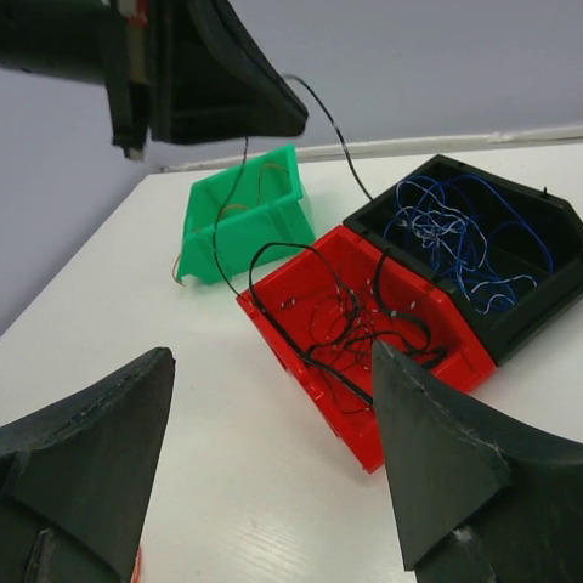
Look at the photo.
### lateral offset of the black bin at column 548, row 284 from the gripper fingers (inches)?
It comes to 7.9 in right.

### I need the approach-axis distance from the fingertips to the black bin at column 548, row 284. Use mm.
152 mm along the approach axis.

